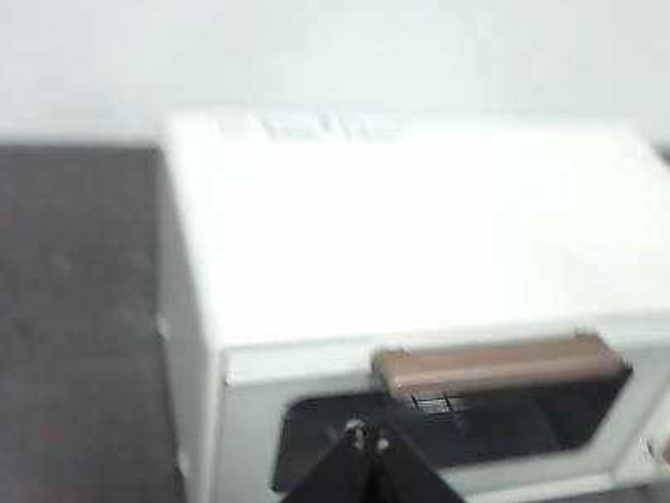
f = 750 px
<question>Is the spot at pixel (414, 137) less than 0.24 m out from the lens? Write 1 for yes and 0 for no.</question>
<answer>0</answer>
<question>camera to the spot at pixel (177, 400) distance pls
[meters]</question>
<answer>0.502 m.</answer>
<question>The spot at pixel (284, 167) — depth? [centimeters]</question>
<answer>It's about 46.9 cm away.</answer>
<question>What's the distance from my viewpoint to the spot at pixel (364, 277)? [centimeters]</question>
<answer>The camera is 39.7 cm from the spot at pixel (364, 277).</answer>
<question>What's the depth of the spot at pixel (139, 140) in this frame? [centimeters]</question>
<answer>Approximately 83.6 cm.</answer>
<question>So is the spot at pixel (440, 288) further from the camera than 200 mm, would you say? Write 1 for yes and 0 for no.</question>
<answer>1</answer>
